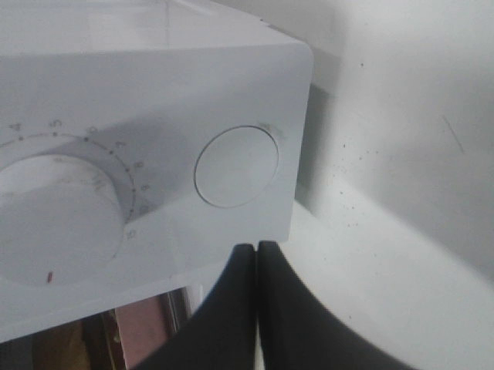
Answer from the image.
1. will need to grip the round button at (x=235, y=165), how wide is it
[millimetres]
About 36 mm.
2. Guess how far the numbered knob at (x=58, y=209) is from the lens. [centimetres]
That's 10.4 cm.
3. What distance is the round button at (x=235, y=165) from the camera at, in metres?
The depth is 0.145 m.
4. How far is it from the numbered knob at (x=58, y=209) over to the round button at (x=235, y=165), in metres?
About 0.063 m.
